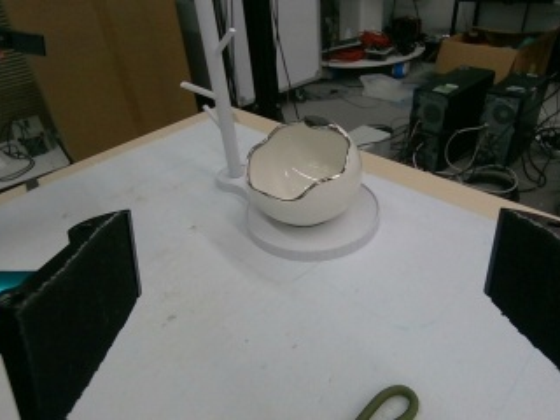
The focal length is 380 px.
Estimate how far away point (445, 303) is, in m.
0.353
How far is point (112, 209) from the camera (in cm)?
55.4
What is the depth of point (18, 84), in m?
2.117
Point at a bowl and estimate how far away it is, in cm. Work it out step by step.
Position in the image: (303, 174)
Edges: (247, 171), (361, 171)
Size in the image = 361 - 247 = 114 px
Actual size ~ 13.0 cm
Distance from the camera = focal length * actual size / size in the image = 380 * 13.0 / 114 = 43.3 cm
